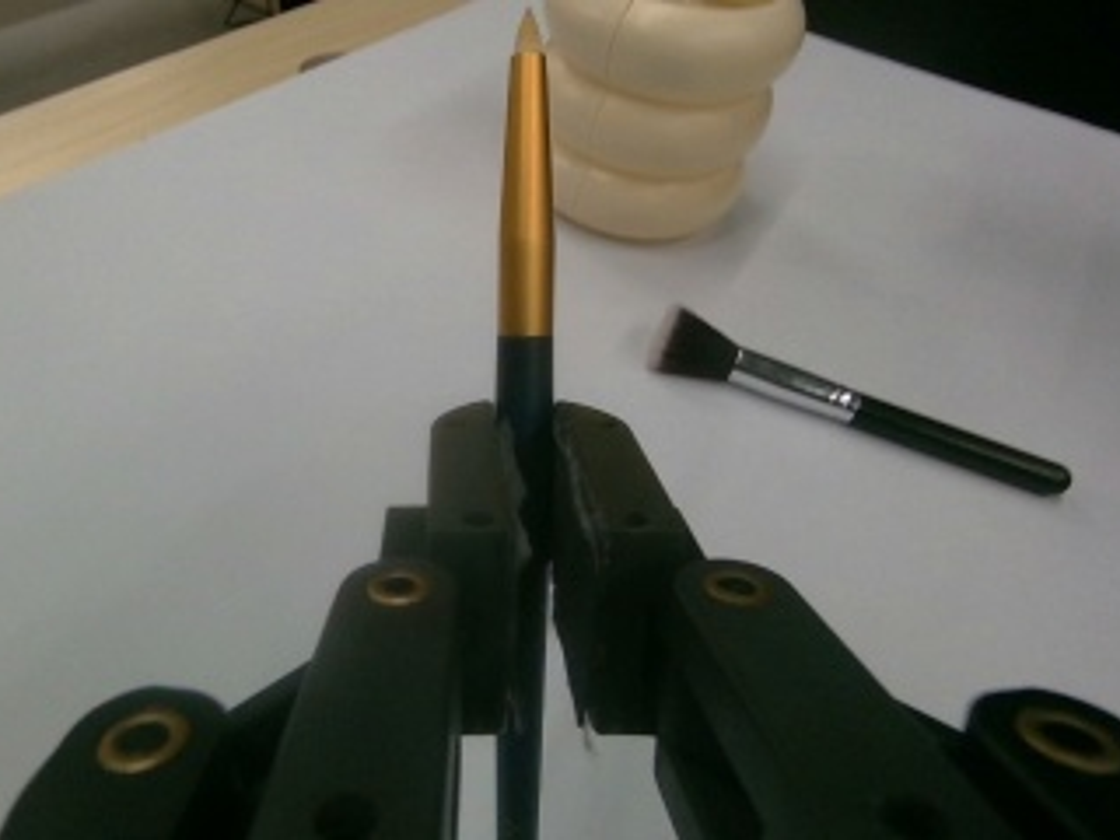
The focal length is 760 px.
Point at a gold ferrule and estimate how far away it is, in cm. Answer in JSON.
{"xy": [526, 243], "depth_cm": 8.9}
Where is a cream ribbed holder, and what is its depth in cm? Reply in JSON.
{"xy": [666, 64], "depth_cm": 27.4}
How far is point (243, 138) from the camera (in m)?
0.372
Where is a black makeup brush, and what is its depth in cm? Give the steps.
Location: (694, 355)
Opposite edges: (659, 335), (1041, 492)
Apparent span = sqrt((1041 - 659)^2 + (492 - 335)^2) = 413 px
Real span ≈ 14.1 cm
Distance from the camera = focal length * real span / apparent span = 760 * 14.1 / 413 = 25.9 cm
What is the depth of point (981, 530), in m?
0.252
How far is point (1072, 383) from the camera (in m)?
0.304
